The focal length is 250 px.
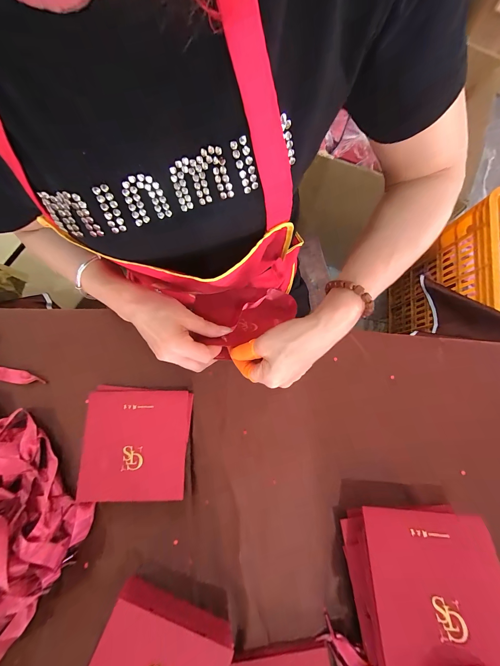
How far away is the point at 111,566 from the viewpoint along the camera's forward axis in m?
0.33

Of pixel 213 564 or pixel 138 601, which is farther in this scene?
pixel 213 564

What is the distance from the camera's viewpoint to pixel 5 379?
37.4cm

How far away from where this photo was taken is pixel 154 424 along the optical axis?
1.140ft

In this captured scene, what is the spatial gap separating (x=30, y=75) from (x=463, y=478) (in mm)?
577

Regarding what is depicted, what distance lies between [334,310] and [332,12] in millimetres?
184

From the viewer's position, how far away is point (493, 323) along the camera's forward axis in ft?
1.63

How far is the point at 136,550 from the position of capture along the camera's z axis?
1.092 ft

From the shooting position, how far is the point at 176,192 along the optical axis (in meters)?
0.19

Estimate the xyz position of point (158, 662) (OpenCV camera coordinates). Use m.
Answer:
(-0.097, 0.350, 0.265)

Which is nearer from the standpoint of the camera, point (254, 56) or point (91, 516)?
point (254, 56)

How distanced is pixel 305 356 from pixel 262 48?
20.9 cm

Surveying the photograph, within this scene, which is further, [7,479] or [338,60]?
[7,479]

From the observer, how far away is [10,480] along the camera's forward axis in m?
0.34

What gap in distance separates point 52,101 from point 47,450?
1.319ft

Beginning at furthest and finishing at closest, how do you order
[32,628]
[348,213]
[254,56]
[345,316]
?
1. [348,213]
2. [32,628]
3. [345,316]
4. [254,56]

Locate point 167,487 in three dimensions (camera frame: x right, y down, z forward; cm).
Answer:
(-10.7, 20.1, 32.6)

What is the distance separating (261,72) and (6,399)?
0.50 meters

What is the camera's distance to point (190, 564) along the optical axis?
333 mm

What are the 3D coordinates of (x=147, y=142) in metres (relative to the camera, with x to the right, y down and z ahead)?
(-0.069, -0.128, 0.168)

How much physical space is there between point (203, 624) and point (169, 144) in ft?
1.56

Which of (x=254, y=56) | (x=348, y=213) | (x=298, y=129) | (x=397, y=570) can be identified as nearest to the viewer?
(x=254, y=56)

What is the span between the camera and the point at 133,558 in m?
0.33
